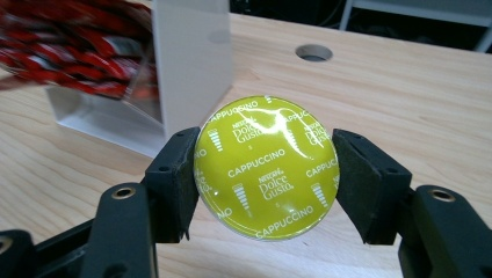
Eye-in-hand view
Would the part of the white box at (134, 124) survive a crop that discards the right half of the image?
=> yes
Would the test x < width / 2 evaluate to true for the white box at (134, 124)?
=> yes
